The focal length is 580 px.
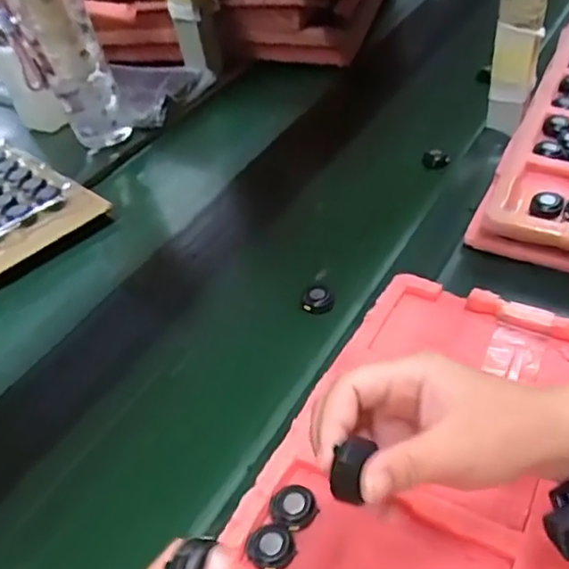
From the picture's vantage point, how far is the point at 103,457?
0.55 m

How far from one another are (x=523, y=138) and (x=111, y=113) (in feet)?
1.69

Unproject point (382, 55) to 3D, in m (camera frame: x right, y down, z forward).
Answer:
(0.170, -0.372, 1.036)

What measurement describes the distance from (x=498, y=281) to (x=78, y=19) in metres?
0.57

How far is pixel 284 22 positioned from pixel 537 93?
1.277 feet

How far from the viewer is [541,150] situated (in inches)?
23.94

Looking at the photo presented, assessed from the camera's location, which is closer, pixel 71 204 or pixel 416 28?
pixel 71 204

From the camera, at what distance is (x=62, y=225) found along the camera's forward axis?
70.8 cm

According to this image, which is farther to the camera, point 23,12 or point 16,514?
point 23,12

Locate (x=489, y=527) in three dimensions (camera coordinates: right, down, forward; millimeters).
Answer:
(132, 157, 344)

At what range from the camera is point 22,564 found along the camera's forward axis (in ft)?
1.58

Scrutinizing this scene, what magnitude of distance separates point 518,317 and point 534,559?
21.1cm

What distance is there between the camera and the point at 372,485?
230 mm

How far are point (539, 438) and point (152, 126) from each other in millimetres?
716

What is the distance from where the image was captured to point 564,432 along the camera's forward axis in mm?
263

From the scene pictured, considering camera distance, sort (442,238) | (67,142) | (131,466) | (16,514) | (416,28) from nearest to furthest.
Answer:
1. (16,514)
2. (131,466)
3. (442,238)
4. (67,142)
5. (416,28)

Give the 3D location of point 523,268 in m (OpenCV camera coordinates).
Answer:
(0.235, -0.014, 0.556)

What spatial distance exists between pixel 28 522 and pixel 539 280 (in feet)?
1.68

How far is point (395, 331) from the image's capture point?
483 millimetres

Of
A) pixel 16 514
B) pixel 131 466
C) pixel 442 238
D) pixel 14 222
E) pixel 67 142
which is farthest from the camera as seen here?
pixel 67 142

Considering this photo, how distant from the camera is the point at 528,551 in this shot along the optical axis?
33.1 centimetres

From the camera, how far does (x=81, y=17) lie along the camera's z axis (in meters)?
0.77

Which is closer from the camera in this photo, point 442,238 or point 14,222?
point 442,238
